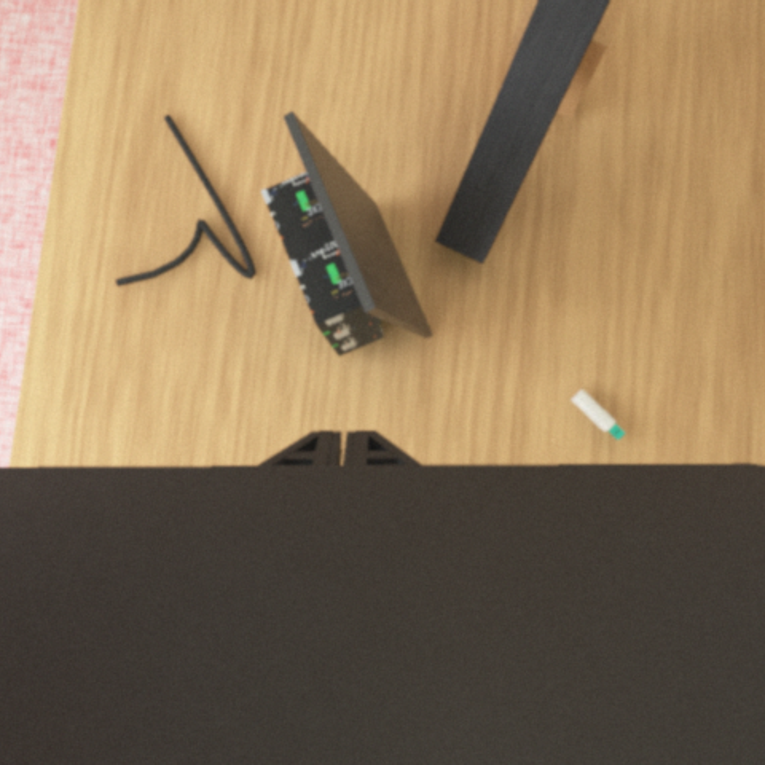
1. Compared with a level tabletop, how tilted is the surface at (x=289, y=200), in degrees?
About 0 degrees
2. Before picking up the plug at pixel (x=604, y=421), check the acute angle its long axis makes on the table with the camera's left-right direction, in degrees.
About 46 degrees
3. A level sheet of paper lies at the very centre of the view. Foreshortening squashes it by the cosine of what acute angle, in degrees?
About 6 degrees
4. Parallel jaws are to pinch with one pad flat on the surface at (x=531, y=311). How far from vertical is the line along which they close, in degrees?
About 0 degrees
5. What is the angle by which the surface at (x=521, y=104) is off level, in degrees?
About 35 degrees
